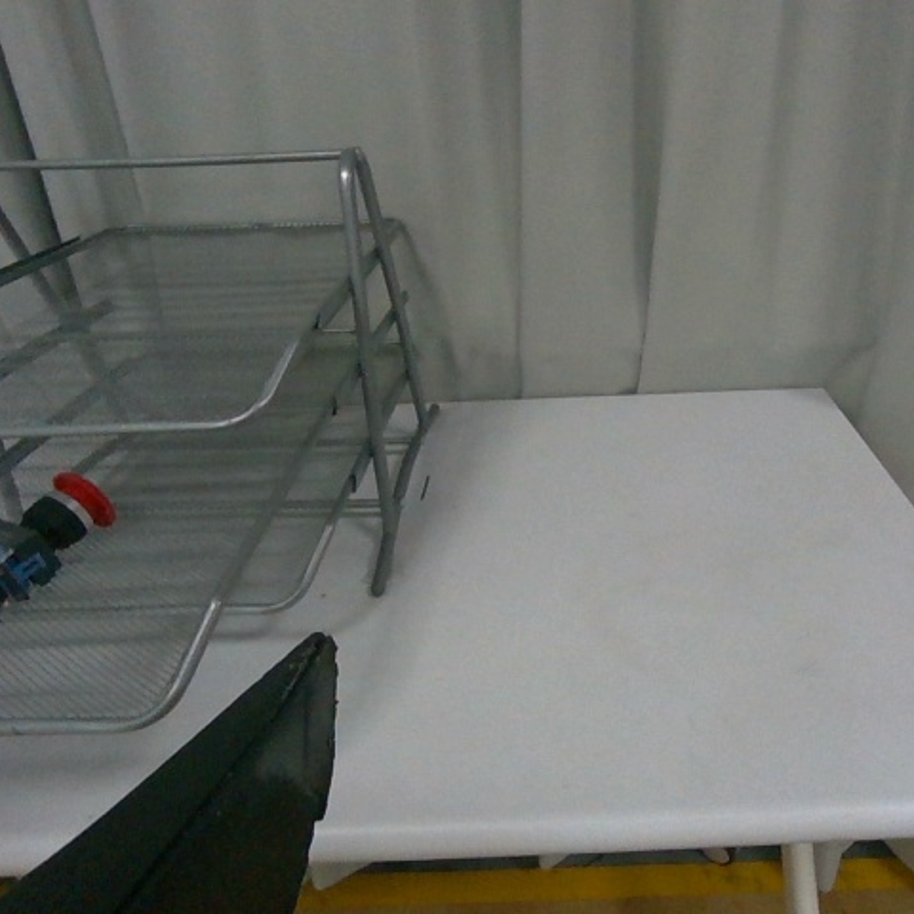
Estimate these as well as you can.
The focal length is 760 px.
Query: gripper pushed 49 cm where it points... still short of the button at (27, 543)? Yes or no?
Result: no
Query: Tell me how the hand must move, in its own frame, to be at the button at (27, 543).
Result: Move the gripper 0.275 m left, 0.154 m down and 0.231 m forward.
